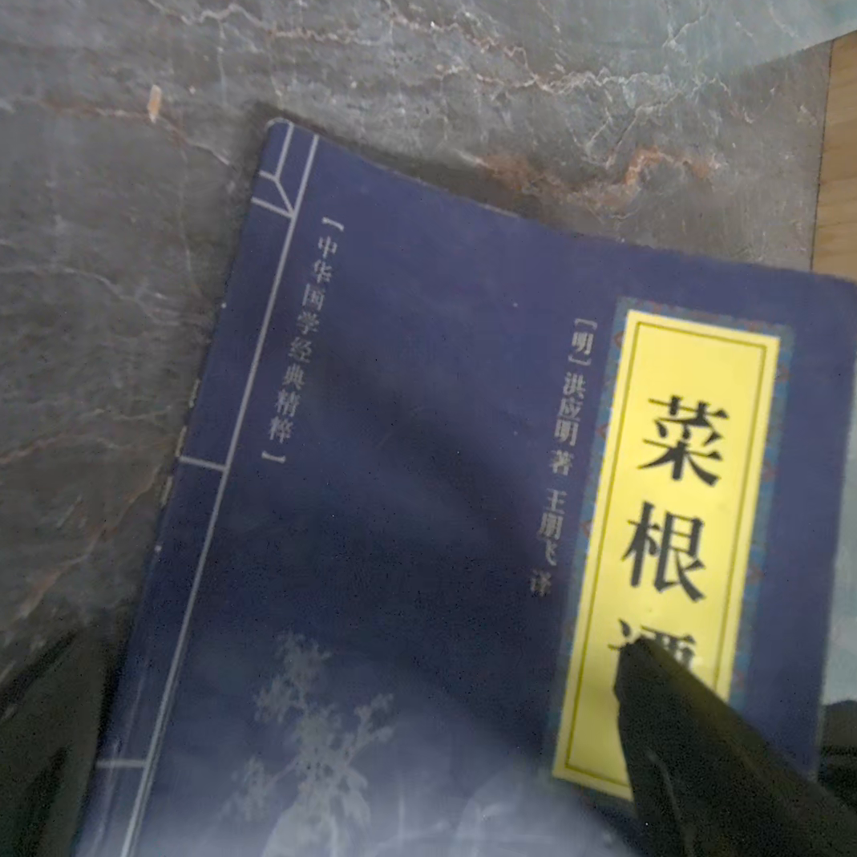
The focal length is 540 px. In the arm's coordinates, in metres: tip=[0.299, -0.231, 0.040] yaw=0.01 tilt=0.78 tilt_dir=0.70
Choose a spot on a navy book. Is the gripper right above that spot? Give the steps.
Navy book: at (509, 461)
Going straight down, the gripper lands at: (294, 630)
Gap right in the image ≈ 0.044 m
Gap up in the image ≈ 0.031 m
Image right, in the arm's axes = (cos(yaw), sin(yaw)) = (cos(0.01), sin(0.01)) = (1.000, 0.010)
Image up, in the arm's axes = (-sin(yaw), cos(yaw)) = (-0.010, 1.000)
Move = gap right × image right + gap up × image up = 0.044 × (1.000, 0.010) + 0.031 × (-0.010, 1.000) = (0.044, 0.031) m
Target = tip + move = (0.299, -0.231) + (0.044, 0.031) = (0.343, -0.200) m
Length of the move = √(0.044² + 0.031²) = 0.054 m
Lined up (within 0.02 m)? 0.054 ≥ 0.02, so no
